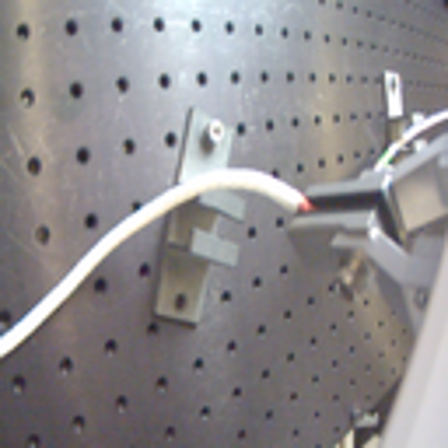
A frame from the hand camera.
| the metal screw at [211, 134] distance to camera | 19.8 centimeters |
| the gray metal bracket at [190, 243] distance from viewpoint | 17.1 centimeters |
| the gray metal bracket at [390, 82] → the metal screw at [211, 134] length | 22.1 centimeters |
